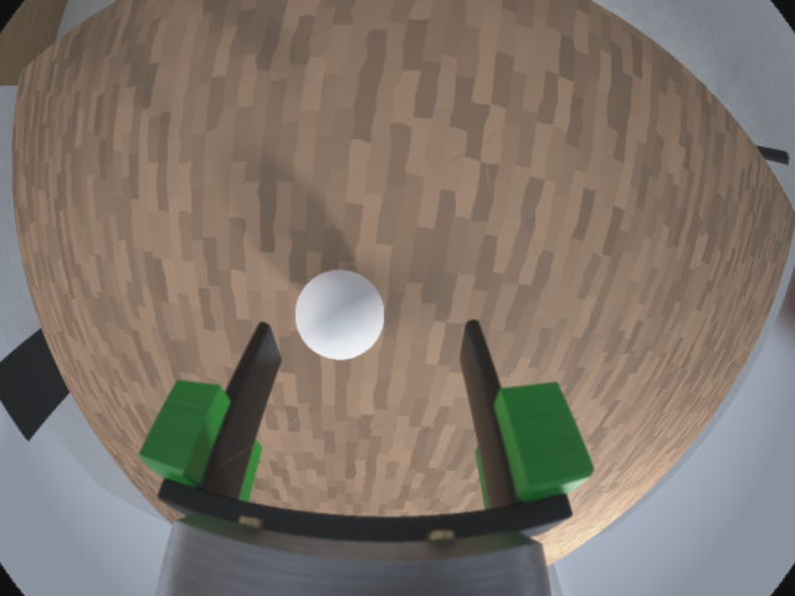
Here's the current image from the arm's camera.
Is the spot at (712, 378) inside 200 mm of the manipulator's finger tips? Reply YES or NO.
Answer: NO
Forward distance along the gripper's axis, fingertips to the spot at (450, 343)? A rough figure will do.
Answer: 5 cm
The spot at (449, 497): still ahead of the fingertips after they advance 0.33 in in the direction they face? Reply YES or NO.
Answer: YES
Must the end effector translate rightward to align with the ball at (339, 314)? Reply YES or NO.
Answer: NO
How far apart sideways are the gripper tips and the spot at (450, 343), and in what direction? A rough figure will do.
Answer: Right: 4 cm
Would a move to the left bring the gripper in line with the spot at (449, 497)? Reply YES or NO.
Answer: NO
